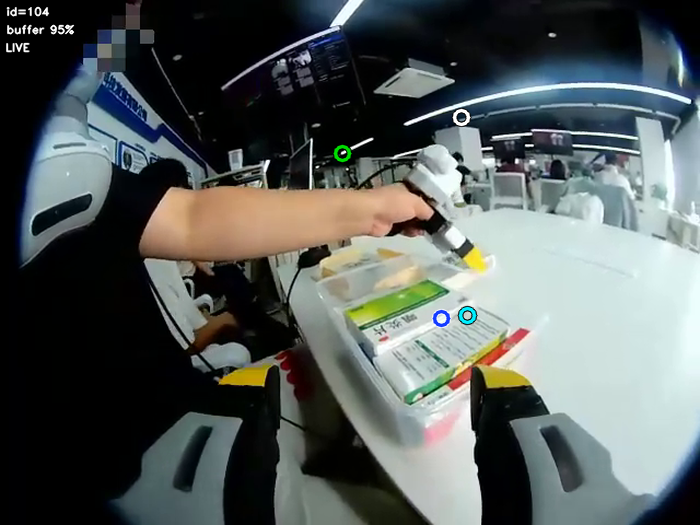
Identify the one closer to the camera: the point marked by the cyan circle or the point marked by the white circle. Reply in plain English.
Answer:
Looking at the point marked by the cyan circle and the point marked by the white circle, what sits nearer the lens is the point marked by the cyan circle.
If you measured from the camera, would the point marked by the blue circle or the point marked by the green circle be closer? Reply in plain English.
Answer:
Between the point marked by the green circle and the point marked by the blue circle, the nearer to the camera turns out to be the point marked by the blue circle.
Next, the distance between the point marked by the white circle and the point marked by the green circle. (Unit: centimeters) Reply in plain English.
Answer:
Between the point marked by the white circle and the point marked by the green circle, the distance is 287.1 centimeters.
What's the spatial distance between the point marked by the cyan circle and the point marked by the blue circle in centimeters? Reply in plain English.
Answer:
As the crow flies, the point marked by the cyan circle to the point marked by the blue circle is 2.8 centimeters.
